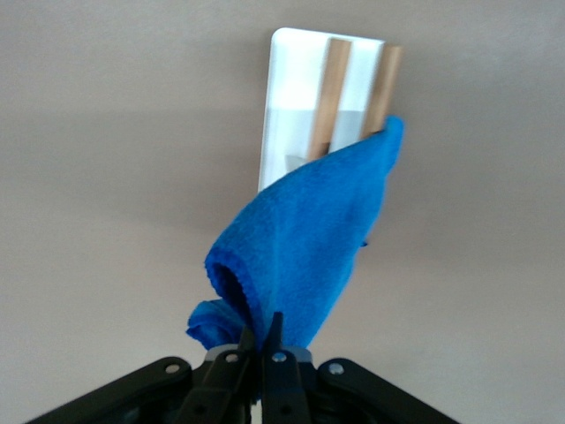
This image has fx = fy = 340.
the towel located at 309,239 further from lens than the rods located at 331,88 no
Is point 264,401 nearer to the camera than point 418,349, or the other way round? point 264,401
Need depth of point 211,328 from the camera. In inches, please. No need to be exact. Don't use digits. six inches
Can you tell how far point 139,102 is from the camera? In inches, please. No need to be exact. Don't use digits. thirteen inches
Which object, point 536,398 or point 370,399, has more distance to the camera? point 536,398
